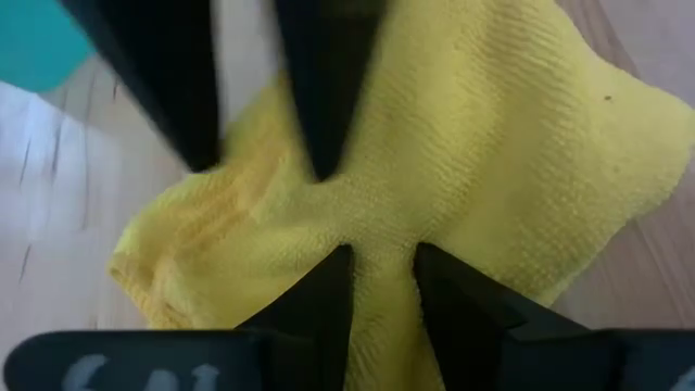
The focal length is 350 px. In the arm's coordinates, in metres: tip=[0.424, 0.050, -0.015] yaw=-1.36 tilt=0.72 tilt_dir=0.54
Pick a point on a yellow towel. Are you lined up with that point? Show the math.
Yellow towel: at (517, 147)
Going straight down, the gripper lands at: (383, 260)
Error right in the image ≈ 0.040 m
Error up in the image ≈ 0.026 m
Image right, in the arm's axes = (cos(yaw), sin(yaw)) = (cos(-1.36), sin(-1.36)) = (0.209, -0.978)
Image up, in the arm's axes = (-sin(yaw), cos(yaw)) = (0.978, 0.209)
Move = error right · image right + error up · image up = 0.040 · (0.209, -0.978) + 0.026 · (0.978, 0.209) = (0.034, -0.034) m
Target = tip + move = (0.424, 0.050) + (0.034, -0.034) = (0.458, 0.016) m
Distance to move = √(0.034² + (-0.034)²) = 0.048 m
Lined up (within 0.02 m)? 0.048 ≥ 0.02, so no
